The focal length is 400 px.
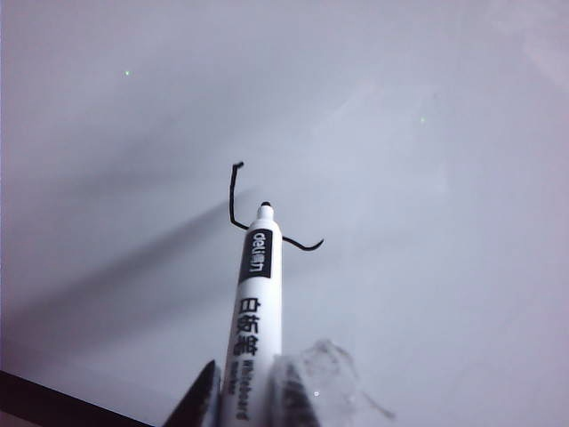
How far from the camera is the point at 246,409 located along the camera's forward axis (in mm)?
90

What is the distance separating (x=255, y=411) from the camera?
91 mm

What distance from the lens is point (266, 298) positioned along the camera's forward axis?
0.12m

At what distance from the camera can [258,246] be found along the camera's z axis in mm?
146
